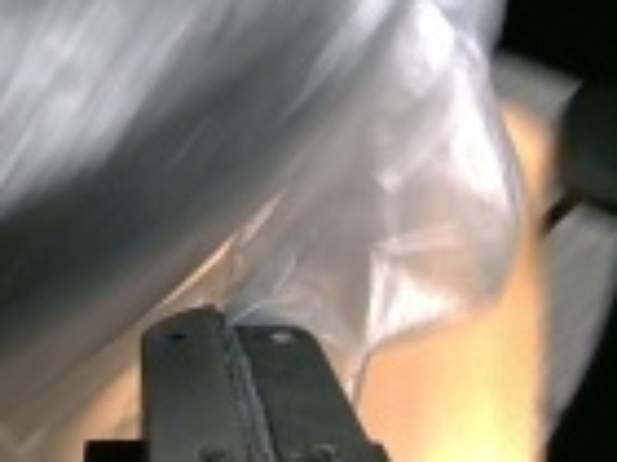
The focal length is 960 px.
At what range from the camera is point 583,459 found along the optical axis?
1.905 feet

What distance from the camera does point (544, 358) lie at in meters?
0.469

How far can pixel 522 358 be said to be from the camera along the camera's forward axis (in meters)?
0.461

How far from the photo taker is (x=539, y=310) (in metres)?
0.490

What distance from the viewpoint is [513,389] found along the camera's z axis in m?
0.446

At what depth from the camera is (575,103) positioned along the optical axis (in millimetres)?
485

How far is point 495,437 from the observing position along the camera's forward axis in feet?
1.392

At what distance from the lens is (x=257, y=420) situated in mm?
91
